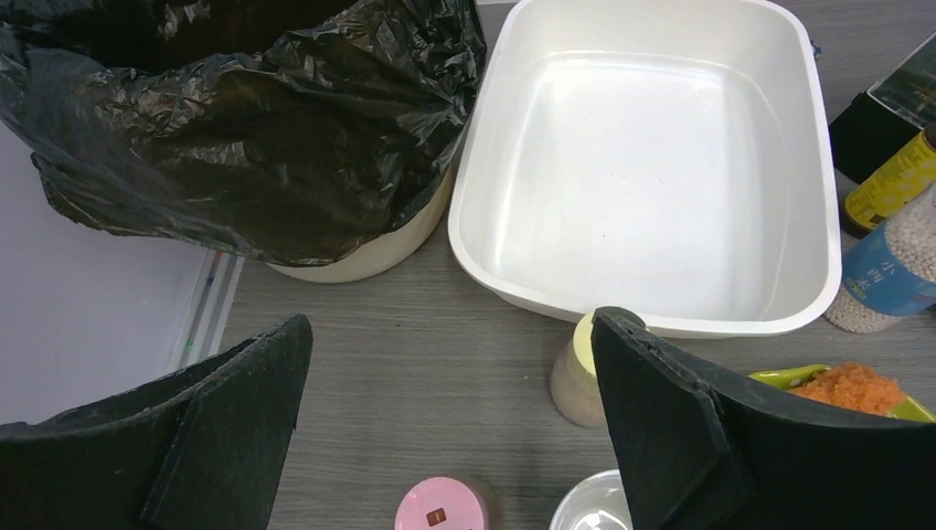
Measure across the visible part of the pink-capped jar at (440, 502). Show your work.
True size ≈ 4.4 cm
Opposite edges: (401, 502), (485, 502)
Size in the image = 485 − 401 = 84 px
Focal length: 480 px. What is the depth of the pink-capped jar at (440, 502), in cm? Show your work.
Depth = focal length × true size / size in the image = 480 × 4.4 / 84 = 25.1 cm
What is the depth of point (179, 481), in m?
0.077
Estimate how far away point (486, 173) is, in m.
0.424
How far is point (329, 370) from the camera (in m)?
0.399
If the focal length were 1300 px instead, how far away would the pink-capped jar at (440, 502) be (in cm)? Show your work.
Depth = focal length × true size / size in the image = 1300 × 4.4 / 84 = 68.1 cm
